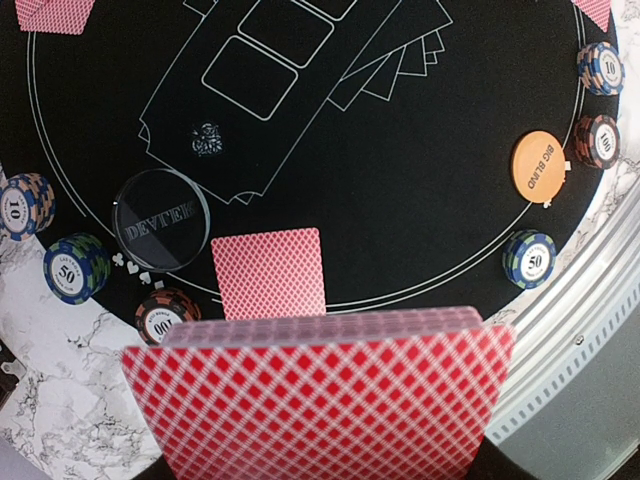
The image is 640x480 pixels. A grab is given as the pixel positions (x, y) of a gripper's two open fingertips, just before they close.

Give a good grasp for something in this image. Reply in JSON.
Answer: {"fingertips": [[505, 294], [542, 217]]}

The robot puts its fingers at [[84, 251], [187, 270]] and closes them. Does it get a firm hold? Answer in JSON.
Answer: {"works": false, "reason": "finger_hits_object"}

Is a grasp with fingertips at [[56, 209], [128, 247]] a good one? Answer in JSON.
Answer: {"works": false, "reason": "slips"}

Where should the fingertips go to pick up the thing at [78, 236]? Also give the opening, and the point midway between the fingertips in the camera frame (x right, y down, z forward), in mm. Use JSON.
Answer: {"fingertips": [[61, 221], [107, 304]], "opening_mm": 62, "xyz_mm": [-156, 11, 178]}

